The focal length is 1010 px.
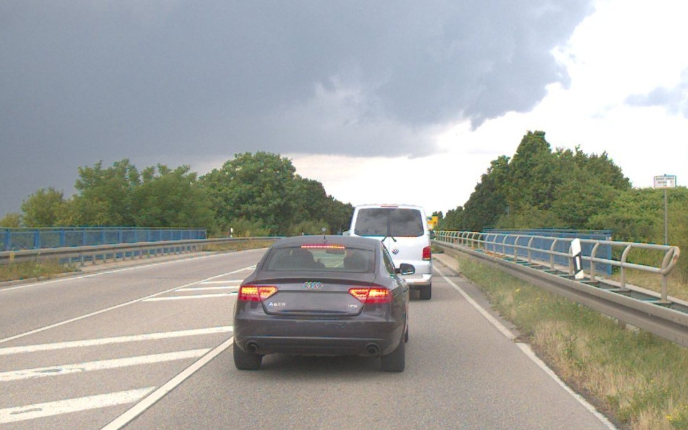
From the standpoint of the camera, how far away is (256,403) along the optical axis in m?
9.00

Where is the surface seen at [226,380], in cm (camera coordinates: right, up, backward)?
(-116, -158, -1015)

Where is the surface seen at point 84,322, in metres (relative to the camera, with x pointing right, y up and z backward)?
(-4.06, -1.60, -16.09)

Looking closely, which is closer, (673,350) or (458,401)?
(458,401)

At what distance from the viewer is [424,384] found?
9905mm

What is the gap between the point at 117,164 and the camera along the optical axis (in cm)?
5968

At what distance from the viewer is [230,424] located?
792cm

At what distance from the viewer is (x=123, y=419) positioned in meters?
8.13

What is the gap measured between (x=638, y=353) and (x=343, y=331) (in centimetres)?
294

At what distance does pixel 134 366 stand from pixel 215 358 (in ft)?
3.31

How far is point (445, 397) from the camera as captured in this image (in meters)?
9.21

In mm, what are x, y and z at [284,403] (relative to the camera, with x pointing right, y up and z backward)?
(-519, -1573, -8871)

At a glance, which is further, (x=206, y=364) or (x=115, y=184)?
(x=115, y=184)

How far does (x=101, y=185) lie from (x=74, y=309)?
1580 inches

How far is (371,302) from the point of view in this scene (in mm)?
9977

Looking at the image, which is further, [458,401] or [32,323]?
[32,323]

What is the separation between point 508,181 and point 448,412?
58880 mm

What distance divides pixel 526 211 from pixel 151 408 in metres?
55.1

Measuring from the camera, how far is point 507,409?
8569 millimetres

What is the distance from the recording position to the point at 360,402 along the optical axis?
351 inches

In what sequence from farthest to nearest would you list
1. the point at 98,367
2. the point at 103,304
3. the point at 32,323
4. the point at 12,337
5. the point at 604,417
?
the point at 103,304 > the point at 32,323 > the point at 12,337 > the point at 98,367 > the point at 604,417

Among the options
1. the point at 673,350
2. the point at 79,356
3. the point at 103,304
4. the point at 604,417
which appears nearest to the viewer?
the point at 604,417

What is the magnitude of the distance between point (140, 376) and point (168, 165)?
52724 millimetres
